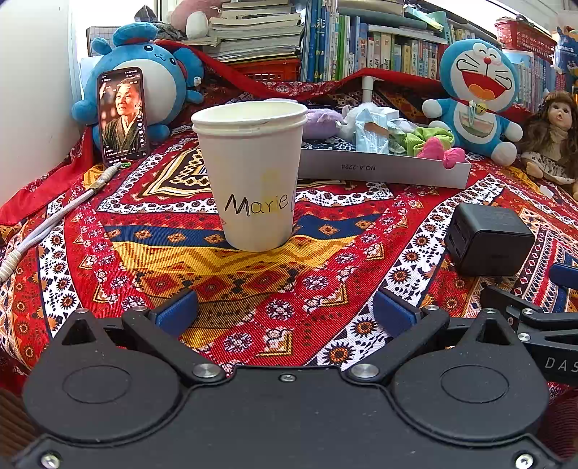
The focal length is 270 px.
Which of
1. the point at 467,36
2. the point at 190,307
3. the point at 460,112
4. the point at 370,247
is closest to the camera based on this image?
the point at 190,307

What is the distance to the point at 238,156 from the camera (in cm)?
14.7

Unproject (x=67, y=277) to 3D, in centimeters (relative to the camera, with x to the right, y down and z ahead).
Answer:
(-17.3, 4.0, 15.7)

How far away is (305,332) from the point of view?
5.37 inches

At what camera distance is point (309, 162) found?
0.909 feet

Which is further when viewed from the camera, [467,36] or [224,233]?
[467,36]

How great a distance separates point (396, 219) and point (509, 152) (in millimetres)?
384

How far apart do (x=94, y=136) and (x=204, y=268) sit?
376 millimetres

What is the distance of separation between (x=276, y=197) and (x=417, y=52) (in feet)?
1.975

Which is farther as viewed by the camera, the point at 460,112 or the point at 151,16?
the point at 151,16

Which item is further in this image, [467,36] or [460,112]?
[467,36]

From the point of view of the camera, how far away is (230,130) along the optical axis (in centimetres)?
13.6

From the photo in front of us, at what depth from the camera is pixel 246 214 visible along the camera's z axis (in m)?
0.173

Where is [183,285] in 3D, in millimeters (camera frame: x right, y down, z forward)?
(-67, 37, 162)

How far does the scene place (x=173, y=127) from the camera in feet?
1.655

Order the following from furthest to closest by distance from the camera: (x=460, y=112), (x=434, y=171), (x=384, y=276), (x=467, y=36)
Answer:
(x=467, y=36), (x=460, y=112), (x=434, y=171), (x=384, y=276)

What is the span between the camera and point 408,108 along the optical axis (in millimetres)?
533

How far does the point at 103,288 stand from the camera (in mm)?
152

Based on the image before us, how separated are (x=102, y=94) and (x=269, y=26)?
0.345 m

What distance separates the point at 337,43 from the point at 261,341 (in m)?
0.591

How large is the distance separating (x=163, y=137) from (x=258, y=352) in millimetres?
458

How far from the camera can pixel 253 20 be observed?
1.399ft

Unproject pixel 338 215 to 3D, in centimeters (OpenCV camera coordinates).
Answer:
(4.5, -1.1, 23.2)
